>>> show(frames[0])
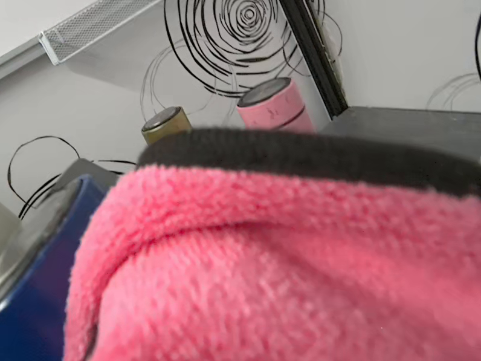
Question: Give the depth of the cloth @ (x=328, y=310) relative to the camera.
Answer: Around 64mm.

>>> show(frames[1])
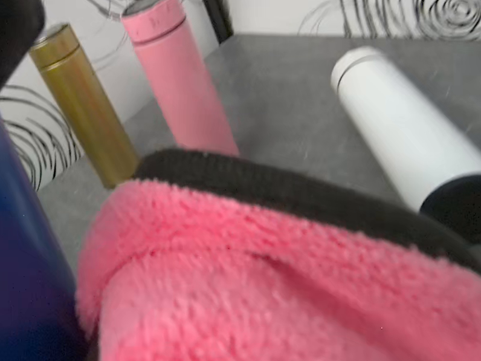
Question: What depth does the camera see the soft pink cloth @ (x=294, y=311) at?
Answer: Around 66mm.

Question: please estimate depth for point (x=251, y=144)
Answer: Looks like 546mm.

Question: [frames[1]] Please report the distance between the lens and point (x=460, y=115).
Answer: Its depth is about 473mm.

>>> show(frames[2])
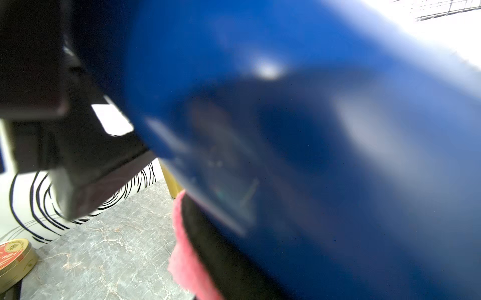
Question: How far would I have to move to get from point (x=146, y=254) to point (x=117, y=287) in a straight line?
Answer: 58mm

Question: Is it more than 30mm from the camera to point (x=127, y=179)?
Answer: yes

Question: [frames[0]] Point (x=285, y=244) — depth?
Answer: About 69mm from the camera.

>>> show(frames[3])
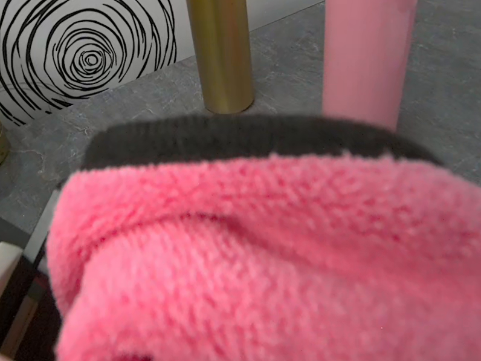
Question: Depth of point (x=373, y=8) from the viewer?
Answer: Its depth is about 316mm.

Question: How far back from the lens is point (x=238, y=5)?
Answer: 421mm from the camera.

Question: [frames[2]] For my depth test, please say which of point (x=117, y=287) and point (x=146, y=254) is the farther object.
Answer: Point (x=146, y=254) lies farther out.

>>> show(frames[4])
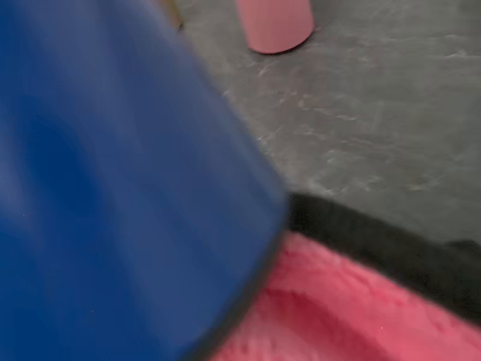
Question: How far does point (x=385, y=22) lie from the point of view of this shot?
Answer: The camera is 388mm from point (x=385, y=22).

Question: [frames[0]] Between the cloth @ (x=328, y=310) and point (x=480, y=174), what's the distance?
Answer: Roughly 28mm.

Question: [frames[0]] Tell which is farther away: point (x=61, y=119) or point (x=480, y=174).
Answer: Point (x=61, y=119) is the more distant one.

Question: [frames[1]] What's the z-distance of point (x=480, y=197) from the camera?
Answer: 343mm or so.

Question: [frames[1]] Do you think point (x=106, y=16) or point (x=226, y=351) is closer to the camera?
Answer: Point (x=226, y=351) is nearer.

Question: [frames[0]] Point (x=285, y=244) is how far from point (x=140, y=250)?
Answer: Around 23mm.

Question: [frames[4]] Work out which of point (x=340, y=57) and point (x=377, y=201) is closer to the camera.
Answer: That would be point (x=377, y=201).

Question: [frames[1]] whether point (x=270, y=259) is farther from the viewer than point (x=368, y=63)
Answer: no

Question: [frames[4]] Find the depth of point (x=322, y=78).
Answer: About 367mm from the camera.

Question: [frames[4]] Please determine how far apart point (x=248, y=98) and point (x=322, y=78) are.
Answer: That's roughly 65mm.

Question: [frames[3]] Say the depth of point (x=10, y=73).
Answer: It's 542mm away.

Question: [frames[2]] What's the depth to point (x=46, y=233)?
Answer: Close to 427mm.

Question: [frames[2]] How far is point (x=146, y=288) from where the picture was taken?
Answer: Roughly 272mm.

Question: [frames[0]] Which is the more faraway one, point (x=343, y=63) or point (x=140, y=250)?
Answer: Point (x=343, y=63) sits farther back.

